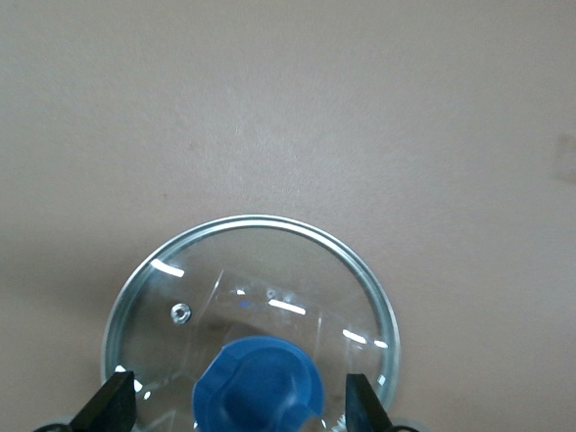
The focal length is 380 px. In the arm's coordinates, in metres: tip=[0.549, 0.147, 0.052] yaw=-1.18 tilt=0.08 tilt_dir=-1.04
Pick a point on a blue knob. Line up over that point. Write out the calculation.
Blue knob: pixel (259, 391)
Spot straight below the gripper: (241, 372)
Offset right in the picture ~ 0.007 m
Offset up in the picture ~ -0.008 m
Picture right, in the arm's axes = (cos(yaw), sin(yaw)) = (cos(-1.18), sin(-1.18)) = (0.381, -0.925)
Picture up, in the arm's axes = (-sin(yaw), cos(yaw)) = (0.925, 0.381)
Move = offset right * picture right + offset up * picture up = 0.007 * (0.381, -0.925) + (-0.008) * (0.925, 0.381) = (-0.005, -0.010) m
New position = tip + move = (0.549, 0.147) + (-0.005, -0.010) = (0.544, 0.137) m
Length of the move = sqrt((-0.005)**2 + (-0.010)**2) = 0.011 m
Lined up already (within 0.02 m)? 0.011 < 0.02, so yes
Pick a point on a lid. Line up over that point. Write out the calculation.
Lid: pixel (241, 279)
Spot straight below the gripper: (241, 372)
Offset right in the picture ~ 0.001 m
Offset up in the picture ~ 0.035 m
Picture right, in the arm's axes = (cos(yaw), sin(yaw)) = (cos(-1.18), sin(-1.18)) = (0.381, -0.925)
Picture up, in the arm's axes = (-sin(yaw), cos(yaw)) = (0.925, 0.381)
Move = offset right * picture right + offset up * picture up = 0.001 * (0.381, -0.925) + 0.035 * (0.925, 0.381) = (0.033, 0.012) m
New position = tip + move = (0.549, 0.147) + (0.033, 0.012) = (0.582, 0.159) m
Length of the move = sqrt(0.033**2 + 0.012**2) = 0.035 m
Lined up already (within 0.02 m)? 0.035 >= 0.02, so no
